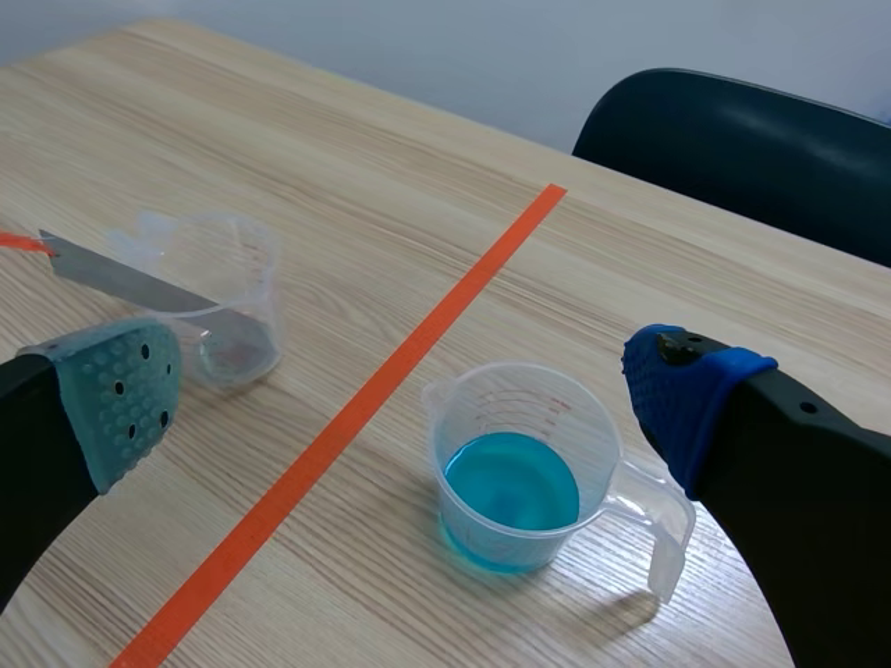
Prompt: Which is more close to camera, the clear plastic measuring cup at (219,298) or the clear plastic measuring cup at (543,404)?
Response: clear plastic measuring cup at (543,404)

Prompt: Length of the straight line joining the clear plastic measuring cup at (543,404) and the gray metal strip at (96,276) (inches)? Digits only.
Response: 10.0

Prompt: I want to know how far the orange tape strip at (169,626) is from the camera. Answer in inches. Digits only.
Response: 10.7

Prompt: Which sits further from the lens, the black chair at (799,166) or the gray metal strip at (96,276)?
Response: black chair

